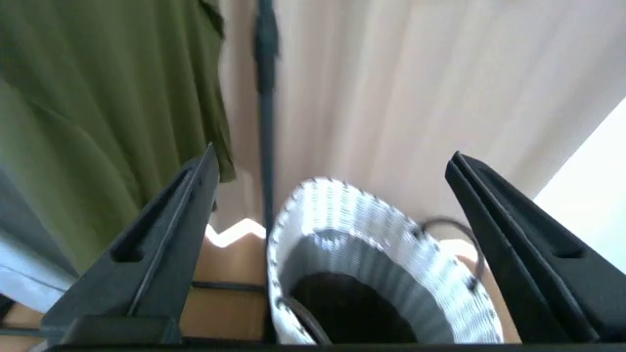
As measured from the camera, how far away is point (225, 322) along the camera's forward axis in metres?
0.921

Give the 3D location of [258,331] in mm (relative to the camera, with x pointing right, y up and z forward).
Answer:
(-148, -447, 912)

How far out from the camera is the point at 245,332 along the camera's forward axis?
907 mm

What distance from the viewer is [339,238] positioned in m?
0.810

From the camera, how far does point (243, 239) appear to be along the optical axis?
109.8 cm

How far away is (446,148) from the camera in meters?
0.831

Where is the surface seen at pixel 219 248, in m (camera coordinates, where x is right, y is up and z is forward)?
(-0.304, -0.242, 1.067)

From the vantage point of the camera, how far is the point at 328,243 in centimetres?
80.7

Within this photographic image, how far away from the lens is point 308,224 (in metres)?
0.728

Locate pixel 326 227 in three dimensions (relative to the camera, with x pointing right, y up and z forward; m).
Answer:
(0.039, -0.124, 0.781)

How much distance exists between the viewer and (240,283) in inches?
39.31

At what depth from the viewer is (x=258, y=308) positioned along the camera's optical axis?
3.132 feet
